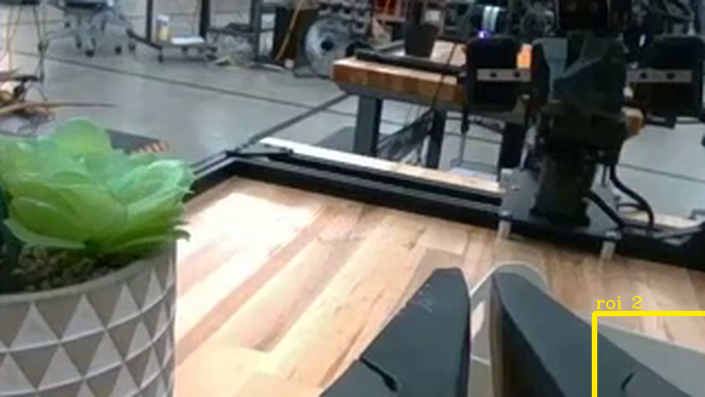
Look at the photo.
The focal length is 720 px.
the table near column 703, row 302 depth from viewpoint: 0.630 meters.
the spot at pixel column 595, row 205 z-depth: 0.771 meters.
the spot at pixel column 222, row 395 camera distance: 0.431 meters.
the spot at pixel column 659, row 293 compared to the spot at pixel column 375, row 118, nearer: The spot at pixel column 659, row 293.
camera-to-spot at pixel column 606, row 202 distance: 0.738 meters.
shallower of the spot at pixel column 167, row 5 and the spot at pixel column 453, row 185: The spot at pixel column 453, row 185.
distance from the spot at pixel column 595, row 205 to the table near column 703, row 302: 0.175 meters.
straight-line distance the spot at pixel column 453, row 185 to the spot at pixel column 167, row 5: 4.364 meters.
